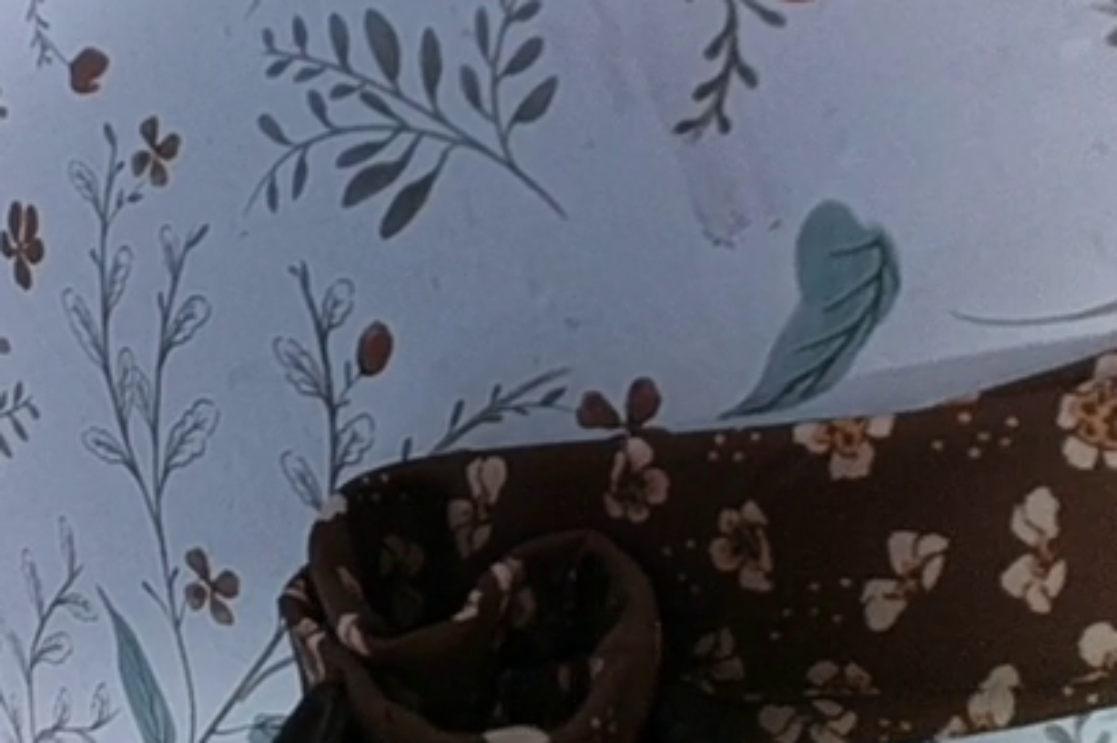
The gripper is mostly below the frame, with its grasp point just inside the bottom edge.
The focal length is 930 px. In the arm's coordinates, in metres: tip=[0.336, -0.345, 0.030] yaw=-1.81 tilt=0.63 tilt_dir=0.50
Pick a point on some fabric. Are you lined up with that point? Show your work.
Fabric: pixel (962, 566)
Spot straight below the gripper: (505, 723)
Offset right in the image: about 0.046 m
Offset up in the image: about 0.017 m
Image right, in the arm's axes = (cos(yaw), sin(yaw)) = (cos(-1.81), sin(-1.81)) = (-0.237, -0.972)
Image up, in the arm's axes = (-sin(yaw), cos(yaw)) = (0.972, -0.237)
Move = offset right * image right + offset up * image up = 0.046 * (-0.237, -0.972) + 0.017 * (0.972, -0.237) = (0.006, -0.049) m
Goal = tip + move = (0.336, -0.345) + (0.006, -0.049) = (0.342, -0.394) m
Length of the move = sqrt(0.006^2 + (-0.049)^2) = 0.049 m
Lined up (within 0.02 m)? 0.049 >= 0.02, so no
